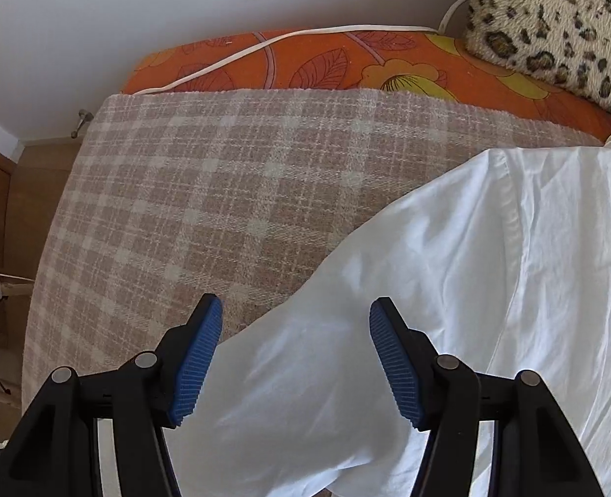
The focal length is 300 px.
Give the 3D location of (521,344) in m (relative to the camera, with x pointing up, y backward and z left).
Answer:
(-0.049, -0.115, -0.106)

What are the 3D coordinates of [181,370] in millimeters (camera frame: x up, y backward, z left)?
(-32, -70, 32)

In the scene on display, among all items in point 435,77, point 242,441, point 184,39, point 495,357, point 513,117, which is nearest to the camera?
point 242,441

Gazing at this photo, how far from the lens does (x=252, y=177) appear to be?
0.582 ft

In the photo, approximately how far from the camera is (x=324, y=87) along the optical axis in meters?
0.19

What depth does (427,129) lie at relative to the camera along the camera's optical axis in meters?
0.17

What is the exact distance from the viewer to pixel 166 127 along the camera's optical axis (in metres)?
0.21

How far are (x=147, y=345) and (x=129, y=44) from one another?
1.435 feet

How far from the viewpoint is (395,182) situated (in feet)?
0.53

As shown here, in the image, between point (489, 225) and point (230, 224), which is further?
point (230, 224)

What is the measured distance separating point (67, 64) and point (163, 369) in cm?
64.5

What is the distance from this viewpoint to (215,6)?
0.842ft

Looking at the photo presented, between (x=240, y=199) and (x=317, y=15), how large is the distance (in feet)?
0.77

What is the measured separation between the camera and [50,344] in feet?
0.59

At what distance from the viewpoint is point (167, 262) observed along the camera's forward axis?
6.85 inches

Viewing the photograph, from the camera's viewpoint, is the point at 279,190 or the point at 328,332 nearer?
the point at 328,332

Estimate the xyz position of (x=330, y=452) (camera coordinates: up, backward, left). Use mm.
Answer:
(-74, -91, -10)

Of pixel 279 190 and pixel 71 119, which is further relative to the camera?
pixel 71 119

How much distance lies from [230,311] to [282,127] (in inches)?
4.63

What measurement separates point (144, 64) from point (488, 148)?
1.140ft

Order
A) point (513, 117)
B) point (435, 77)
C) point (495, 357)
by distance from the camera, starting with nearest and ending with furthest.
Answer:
point (495, 357) → point (513, 117) → point (435, 77)

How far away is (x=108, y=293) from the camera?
17.8 centimetres
